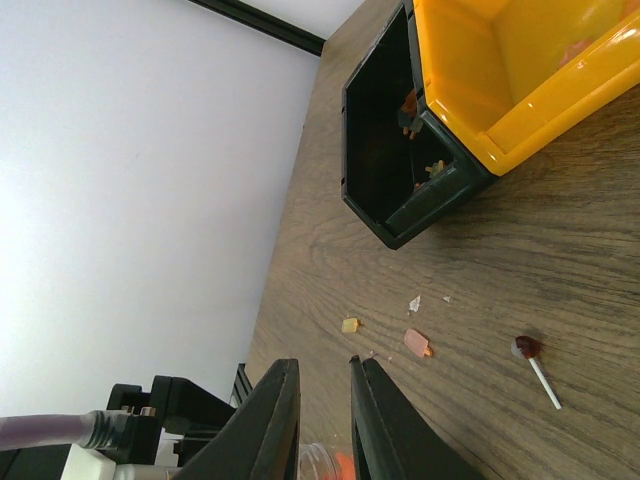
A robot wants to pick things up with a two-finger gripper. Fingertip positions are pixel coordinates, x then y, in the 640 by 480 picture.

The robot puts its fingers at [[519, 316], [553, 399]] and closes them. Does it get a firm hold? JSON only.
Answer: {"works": true}

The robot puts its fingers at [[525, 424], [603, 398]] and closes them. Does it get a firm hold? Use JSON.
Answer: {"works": false, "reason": "misses"}

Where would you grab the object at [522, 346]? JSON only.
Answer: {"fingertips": [[515, 363], [557, 346]]}

